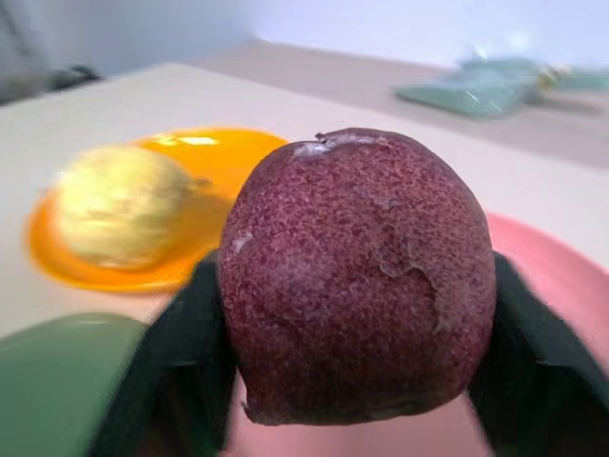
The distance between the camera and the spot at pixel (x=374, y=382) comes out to 6 cm.
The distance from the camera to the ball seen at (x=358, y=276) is 6 cm.
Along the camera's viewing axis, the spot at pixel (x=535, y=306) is 6 cm out.
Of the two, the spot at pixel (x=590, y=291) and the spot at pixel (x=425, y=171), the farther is the spot at pixel (x=590, y=291).
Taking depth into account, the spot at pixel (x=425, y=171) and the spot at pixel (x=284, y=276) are 3 cm apart.
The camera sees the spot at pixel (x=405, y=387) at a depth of 6 cm.
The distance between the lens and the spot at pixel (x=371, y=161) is 7 cm.
